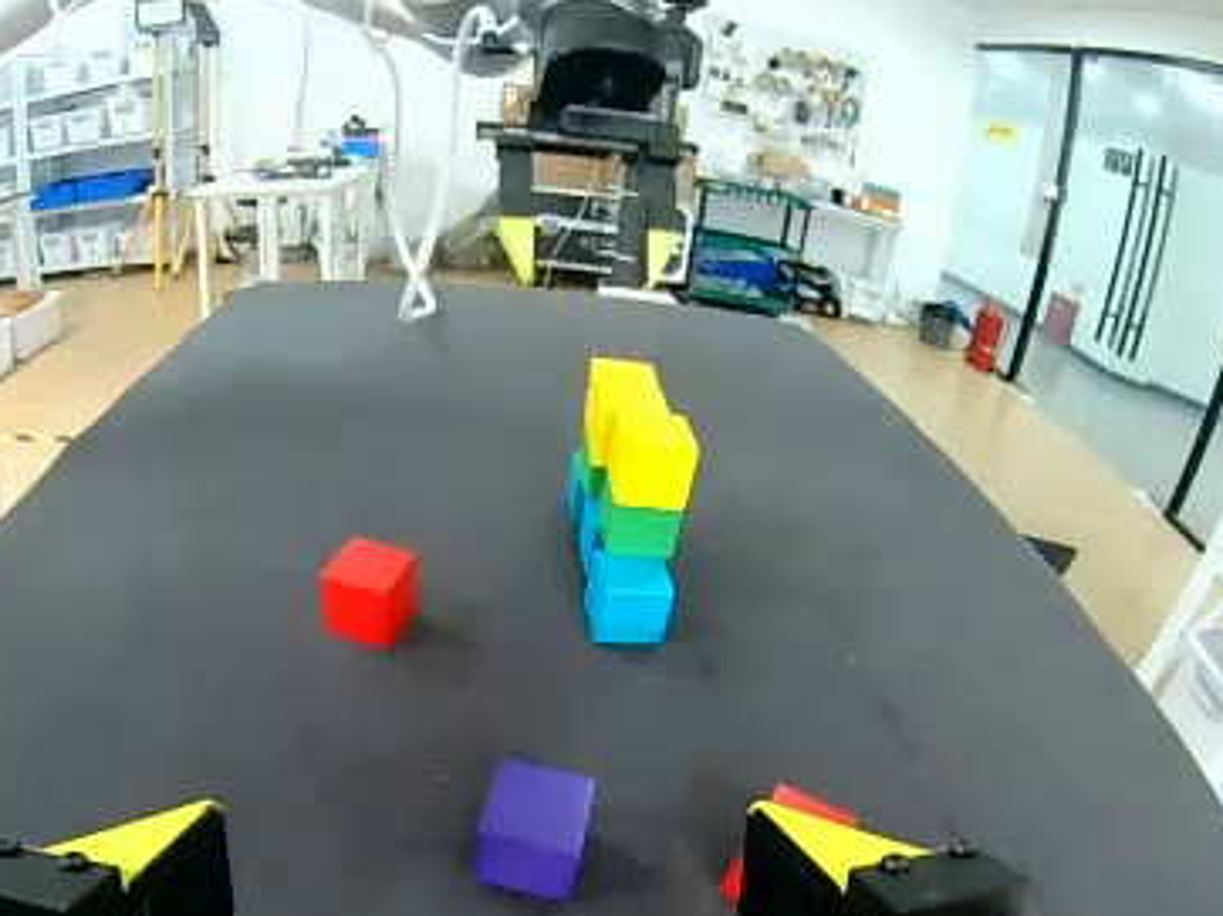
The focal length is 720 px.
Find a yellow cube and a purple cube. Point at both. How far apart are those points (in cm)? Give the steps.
Yellow cube: at (650, 451), depth ≈ 27.4 cm
Purple cube: at (532, 839), depth ≈ 18.9 cm
Difference in the image plane ≈ 13.0 cm
Depth difference = 27.4 - 18.9 = 8.5 cm
Total distance = √(difference in the image plane² + depth difference²) = √(13.0² + 8.5²) = 15.5 cm
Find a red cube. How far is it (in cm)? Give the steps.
Pixel: (366, 586)
Edge pixels: (363, 639), (373, 542)
Size in the image = √((373 - 363)² + (639 - 542)²) = 98 px
Actual size ≈ 4.0 cm
Distance = focal length · actual size / size in the image = 720 · 4.0 / 98 = 29.4 cm
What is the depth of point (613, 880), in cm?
20.8
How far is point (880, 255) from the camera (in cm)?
409.8
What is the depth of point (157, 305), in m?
3.519
